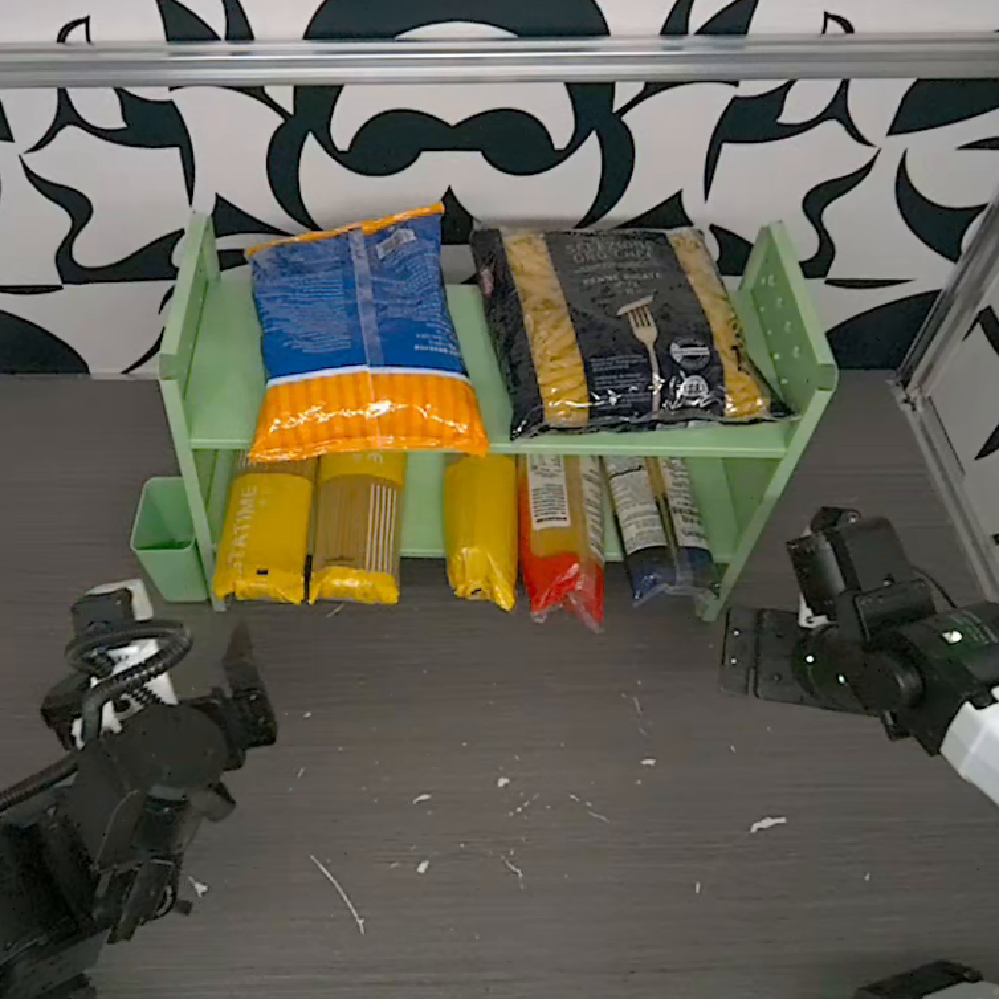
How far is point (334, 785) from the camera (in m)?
0.91
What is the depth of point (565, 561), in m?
0.87
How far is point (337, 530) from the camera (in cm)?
89.7
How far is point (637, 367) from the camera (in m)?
0.78
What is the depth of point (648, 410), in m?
0.78
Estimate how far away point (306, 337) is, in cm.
80.1
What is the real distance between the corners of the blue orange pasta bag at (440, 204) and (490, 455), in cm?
26.5
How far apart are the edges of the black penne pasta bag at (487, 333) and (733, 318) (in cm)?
19.9
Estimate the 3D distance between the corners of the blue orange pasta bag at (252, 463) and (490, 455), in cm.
18.7
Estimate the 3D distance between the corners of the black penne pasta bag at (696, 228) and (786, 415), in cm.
22.0
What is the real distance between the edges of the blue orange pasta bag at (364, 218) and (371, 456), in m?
0.25
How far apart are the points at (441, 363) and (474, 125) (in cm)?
34.6
